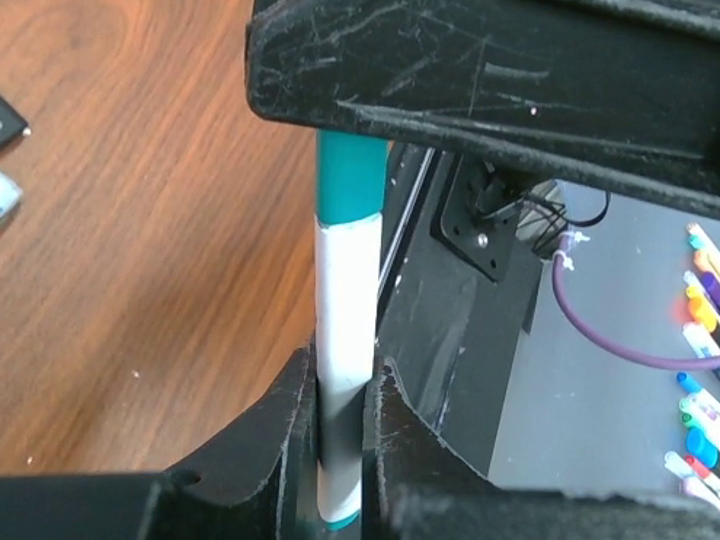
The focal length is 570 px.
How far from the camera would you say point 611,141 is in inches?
3.37

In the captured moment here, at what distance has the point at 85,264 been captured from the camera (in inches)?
9.48

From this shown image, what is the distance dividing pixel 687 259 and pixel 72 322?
627mm

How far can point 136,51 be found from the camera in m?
0.28

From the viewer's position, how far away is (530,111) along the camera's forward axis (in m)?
0.08

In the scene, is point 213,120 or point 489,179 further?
point 489,179

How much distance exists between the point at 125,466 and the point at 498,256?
277 mm

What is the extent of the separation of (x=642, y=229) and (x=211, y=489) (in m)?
0.60

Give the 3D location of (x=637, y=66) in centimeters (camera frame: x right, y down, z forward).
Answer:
(4.0, -2.9, 7.9)

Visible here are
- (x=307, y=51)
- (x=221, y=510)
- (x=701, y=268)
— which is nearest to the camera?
(x=221, y=510)

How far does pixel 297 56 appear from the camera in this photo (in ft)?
0.24

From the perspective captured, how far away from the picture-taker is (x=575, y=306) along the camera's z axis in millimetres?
461

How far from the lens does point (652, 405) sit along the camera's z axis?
0.51 m

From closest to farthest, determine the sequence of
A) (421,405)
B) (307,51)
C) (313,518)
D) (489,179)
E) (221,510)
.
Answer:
(221,510), (307,51), (313,518), (421,405), (489,179)

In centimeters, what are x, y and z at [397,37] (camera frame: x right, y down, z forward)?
(0.5, -3.0, 7.4)

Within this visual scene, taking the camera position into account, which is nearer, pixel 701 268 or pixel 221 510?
pixel 221 510

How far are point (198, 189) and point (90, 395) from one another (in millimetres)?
107

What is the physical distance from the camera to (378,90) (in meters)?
0.08

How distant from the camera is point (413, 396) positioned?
0.33 m

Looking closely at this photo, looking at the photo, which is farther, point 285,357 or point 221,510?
point 285,357

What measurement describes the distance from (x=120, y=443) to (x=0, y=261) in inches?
3.37

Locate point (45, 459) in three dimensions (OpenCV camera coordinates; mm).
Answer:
(-119, 72, 216)
